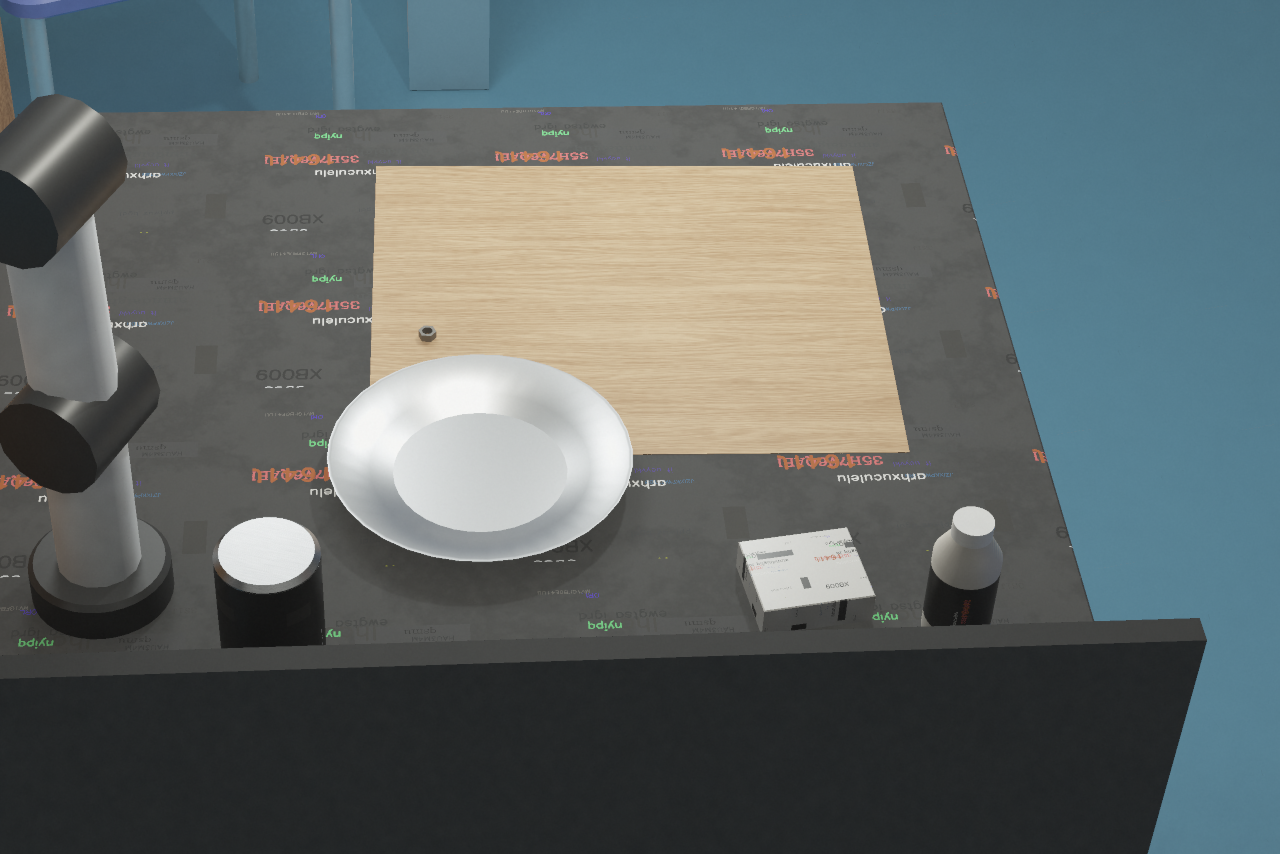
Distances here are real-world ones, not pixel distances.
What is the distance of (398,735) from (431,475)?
35.5 centimetres

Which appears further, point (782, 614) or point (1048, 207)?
point (1048, 207)

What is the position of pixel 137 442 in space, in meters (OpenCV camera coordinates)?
(-0.391, 0.012, 2.004)

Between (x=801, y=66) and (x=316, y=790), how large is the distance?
7.319 ft

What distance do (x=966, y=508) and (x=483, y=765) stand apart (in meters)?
0.398

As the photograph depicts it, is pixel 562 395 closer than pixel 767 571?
No

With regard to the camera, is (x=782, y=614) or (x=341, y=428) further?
(x=341, y=428)

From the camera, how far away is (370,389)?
2028mm

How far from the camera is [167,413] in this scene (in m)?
2.031

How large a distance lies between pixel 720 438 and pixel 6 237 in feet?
2.089

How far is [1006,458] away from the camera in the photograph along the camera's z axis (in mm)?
2035

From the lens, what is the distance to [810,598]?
187.3 centimetres

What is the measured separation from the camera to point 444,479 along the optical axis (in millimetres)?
1982

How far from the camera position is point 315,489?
1974mm

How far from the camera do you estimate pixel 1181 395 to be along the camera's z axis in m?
3.238

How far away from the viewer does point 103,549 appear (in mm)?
1816

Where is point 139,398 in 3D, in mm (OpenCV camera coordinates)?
(-343, -20, 1763)
